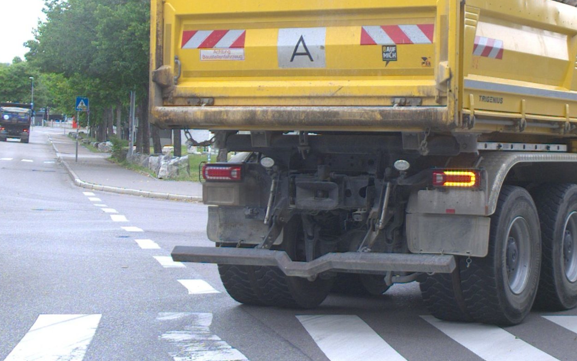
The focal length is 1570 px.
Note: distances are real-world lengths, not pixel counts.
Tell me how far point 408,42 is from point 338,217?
2.15 meters

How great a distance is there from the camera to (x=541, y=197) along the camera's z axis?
1318cm

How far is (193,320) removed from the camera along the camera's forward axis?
12290 mm

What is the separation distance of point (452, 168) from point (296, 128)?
133 cm

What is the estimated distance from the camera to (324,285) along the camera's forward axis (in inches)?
508

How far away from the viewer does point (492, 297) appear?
11.6m

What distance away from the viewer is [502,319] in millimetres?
11784

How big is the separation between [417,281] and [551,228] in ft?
4.64

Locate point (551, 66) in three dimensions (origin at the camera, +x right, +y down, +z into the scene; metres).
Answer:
(2.05, -0.88, 12.35)

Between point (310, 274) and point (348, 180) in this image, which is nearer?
point (310, 274)

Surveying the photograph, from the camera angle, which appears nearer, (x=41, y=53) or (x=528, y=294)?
(x=528, y=294)

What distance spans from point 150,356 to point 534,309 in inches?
128

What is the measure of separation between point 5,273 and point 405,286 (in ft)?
17.7

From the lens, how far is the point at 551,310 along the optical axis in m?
13.0

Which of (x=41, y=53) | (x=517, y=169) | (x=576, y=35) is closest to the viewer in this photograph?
(x=517, y=169)

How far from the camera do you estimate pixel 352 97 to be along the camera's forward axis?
1121 cm

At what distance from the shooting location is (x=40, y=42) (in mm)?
68356

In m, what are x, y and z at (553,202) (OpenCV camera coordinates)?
(2.17, 0.18, 12.96)

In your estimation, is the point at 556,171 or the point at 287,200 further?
the point at 556,171

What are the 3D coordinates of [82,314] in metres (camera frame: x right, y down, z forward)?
(-1.66, 1.07, 12.68)

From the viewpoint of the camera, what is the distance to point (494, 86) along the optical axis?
36.6 ft

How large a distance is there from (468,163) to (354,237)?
1.20 meters

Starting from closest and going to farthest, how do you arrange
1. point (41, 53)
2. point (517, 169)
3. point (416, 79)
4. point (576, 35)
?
point (416, 79) → point (517, 169) → point (576, 35) → point (41, 53)
